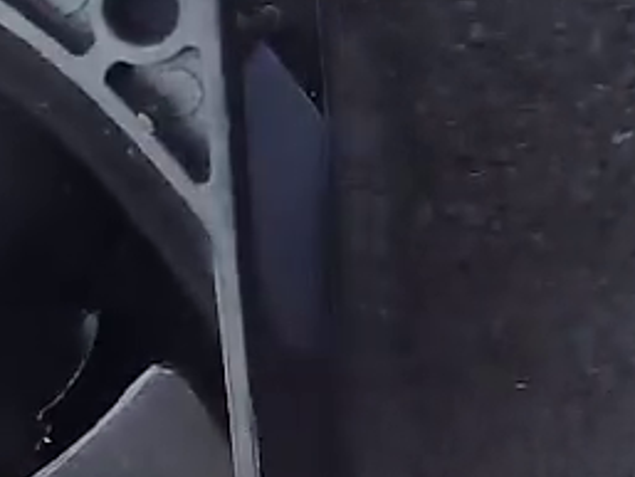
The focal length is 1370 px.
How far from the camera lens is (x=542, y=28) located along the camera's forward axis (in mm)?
113

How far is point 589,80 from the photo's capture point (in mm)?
114

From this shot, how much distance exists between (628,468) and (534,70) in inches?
1.56

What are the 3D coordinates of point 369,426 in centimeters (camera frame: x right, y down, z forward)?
(0.5, 1.8, 12.8)

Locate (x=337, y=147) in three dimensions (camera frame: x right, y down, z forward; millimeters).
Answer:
(2, -8, 118)

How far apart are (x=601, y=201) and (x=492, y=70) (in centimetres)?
1.5

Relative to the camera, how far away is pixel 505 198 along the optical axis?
0.12m

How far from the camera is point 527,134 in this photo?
0.383ft

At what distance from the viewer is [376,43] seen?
115mm

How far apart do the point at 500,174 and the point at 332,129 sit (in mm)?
15

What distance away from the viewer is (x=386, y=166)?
0.12m

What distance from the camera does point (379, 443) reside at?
0.13 m

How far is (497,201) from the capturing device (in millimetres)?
119

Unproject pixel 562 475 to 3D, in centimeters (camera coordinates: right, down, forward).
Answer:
(2.3, 2.2, 12.7)

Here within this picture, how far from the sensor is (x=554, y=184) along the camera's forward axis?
11.8 centimetres
